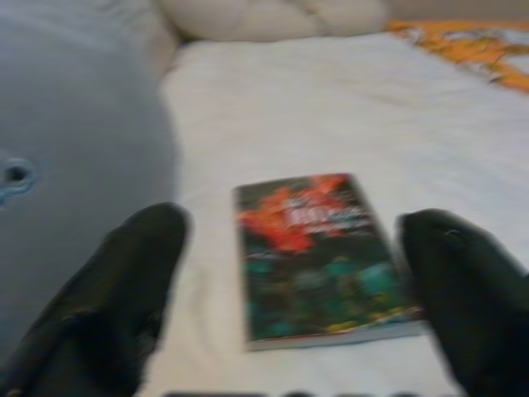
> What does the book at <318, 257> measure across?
~141 millimeters
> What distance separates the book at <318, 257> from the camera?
~322 millimeters
